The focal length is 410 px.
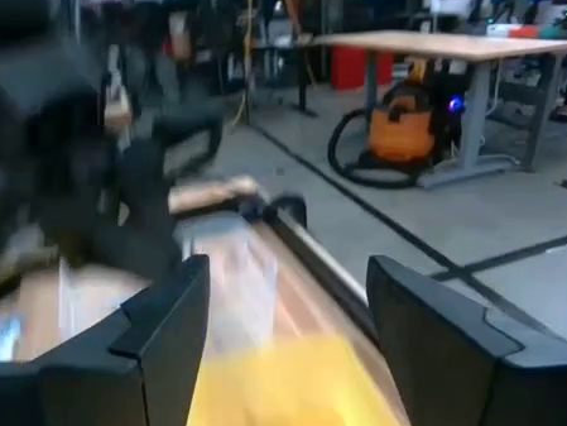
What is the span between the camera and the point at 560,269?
1.881 metres

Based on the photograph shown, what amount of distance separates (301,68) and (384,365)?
4339 mm

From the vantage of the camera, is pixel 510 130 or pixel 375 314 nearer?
pixel 375 314

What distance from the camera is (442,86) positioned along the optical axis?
9.254 feet

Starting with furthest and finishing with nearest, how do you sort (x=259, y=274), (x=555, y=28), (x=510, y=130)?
(x=510, y=130) → (x=555, y=28) → (x=259, y=274)

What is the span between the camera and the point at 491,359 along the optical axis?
0.209ft

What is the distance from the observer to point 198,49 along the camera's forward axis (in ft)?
13.341

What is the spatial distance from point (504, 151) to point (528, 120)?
242 millimetres

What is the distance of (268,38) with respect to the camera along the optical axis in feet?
13.864

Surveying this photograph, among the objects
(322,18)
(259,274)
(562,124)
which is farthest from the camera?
(322,18)

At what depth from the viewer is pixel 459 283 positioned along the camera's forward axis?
71.48 inches

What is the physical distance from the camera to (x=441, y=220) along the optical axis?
2.317 meters

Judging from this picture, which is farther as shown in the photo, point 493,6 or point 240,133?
point 240,133

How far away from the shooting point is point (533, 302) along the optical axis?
5.572ft

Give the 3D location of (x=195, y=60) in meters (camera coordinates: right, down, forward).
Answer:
(-0.896, -1.544, 4.093)

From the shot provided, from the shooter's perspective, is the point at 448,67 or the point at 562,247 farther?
the point at 448,67

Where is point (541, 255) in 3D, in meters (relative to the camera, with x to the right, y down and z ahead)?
(1.198, 0.200, 1.973)

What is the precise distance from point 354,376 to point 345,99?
15.166 ft

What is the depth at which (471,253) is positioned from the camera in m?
2.013

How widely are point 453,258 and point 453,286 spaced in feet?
0.713

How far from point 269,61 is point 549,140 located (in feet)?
8.721

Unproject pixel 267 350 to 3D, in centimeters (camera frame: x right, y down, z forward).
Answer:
(-1.3, 10.5, 31.4)

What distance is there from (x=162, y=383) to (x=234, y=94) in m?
4.508
